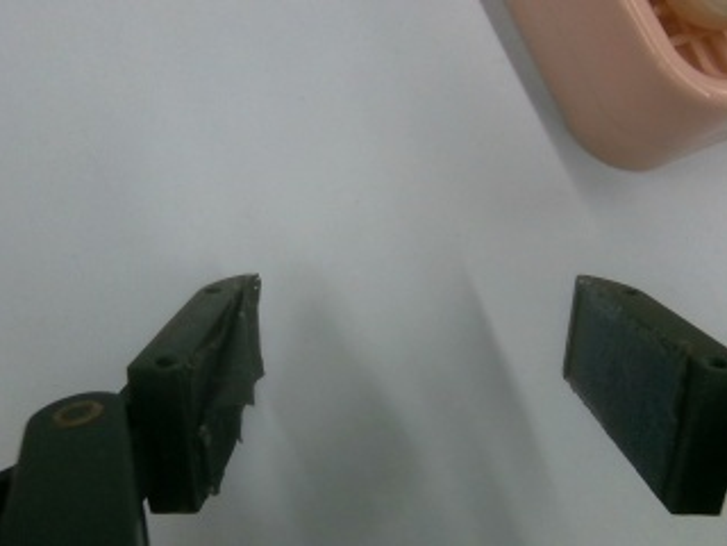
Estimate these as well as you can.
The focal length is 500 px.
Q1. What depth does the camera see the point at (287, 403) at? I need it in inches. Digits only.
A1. 5.2

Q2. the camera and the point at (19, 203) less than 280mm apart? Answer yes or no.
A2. Yes.

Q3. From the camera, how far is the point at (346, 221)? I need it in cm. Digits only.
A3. 14.1

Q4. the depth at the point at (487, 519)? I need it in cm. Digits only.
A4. 13.3

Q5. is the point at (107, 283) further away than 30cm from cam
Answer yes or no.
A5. No.

